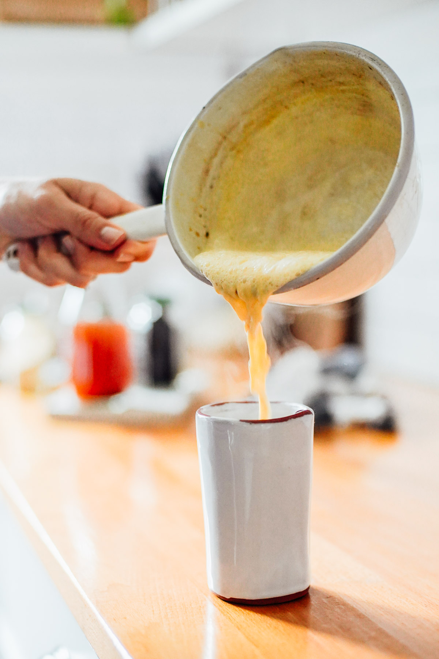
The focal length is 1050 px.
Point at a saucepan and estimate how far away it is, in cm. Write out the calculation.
Pixel: (314, 145)
Endpoints: (114, 221), (412, 131)
Apparent span = √((412 - 114)² + (221 - 131)²) = 311 px
Actual span ≈ 19.1 cm
Depth = focal length · actual span / apparent span = 1050 · 19.1 / 311 = 64.5 cm
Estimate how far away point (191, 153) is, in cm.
66.3
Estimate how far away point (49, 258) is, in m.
0.82
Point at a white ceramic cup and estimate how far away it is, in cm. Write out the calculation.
Pixel: (255, 500)
Endpoints: (251, 401), (261, 603)
Apparent span = √((261 - 251)² + (603 - 401)²) = 202 px
Actual span ≈ 11.1 cm
Depth = focal length · actual span / apparent span = 1050 · 11.1 / 202 = 57.7 cm
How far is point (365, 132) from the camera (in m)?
0.63
